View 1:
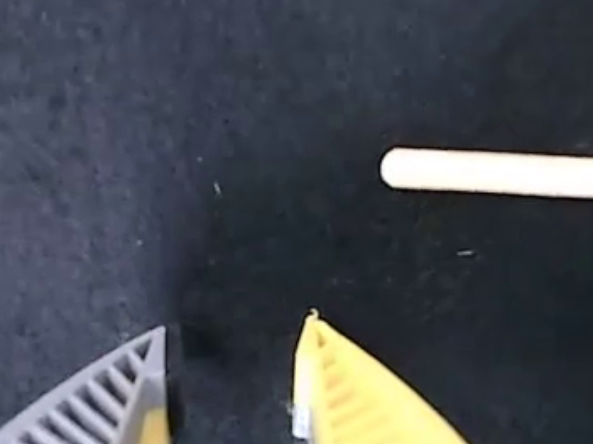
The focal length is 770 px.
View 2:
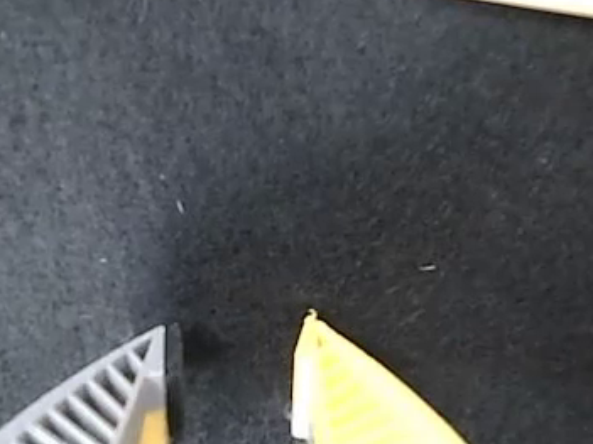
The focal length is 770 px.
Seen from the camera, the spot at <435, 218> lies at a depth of 11.8 cm.
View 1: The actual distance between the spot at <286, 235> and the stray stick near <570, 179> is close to 4.2 cm.
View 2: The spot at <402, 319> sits 12.2 cm from the camera.
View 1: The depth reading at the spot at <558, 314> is 12.2 cm.
